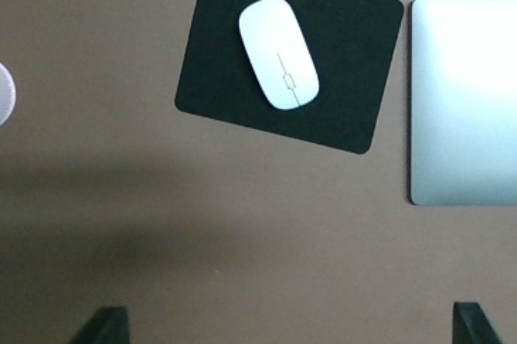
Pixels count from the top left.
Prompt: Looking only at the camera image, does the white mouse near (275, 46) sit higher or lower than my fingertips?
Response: higher

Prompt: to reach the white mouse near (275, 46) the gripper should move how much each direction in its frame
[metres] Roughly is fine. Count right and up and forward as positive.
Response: [-0.04, 0.09, 0.38]

